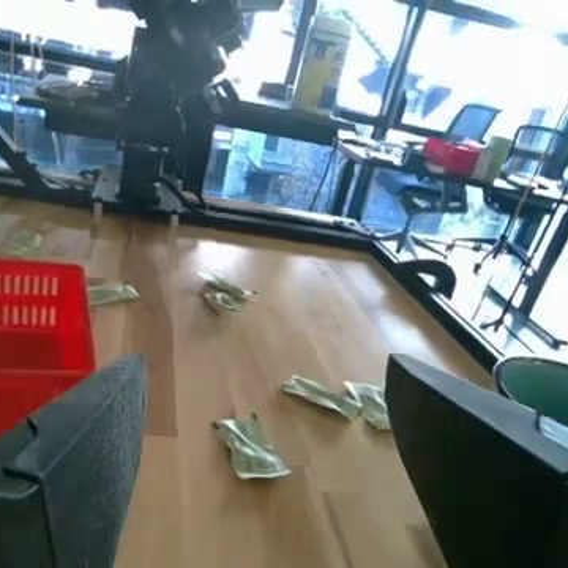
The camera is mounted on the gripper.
(1) The cream packet seen at (256, 463): nearer than 10 centimetres to the end effector's fingertips?
Solution: no
